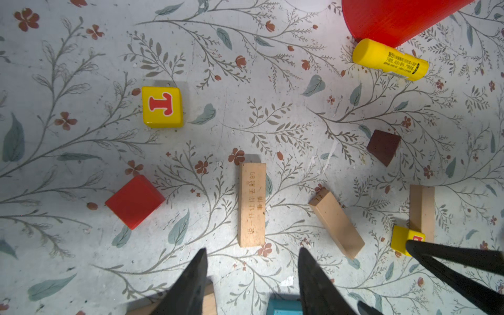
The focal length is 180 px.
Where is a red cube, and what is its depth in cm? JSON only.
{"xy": [135, 201], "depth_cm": 14.5}
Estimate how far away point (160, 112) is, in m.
0.148
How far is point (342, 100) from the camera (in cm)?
22.0
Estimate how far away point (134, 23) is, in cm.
16.2
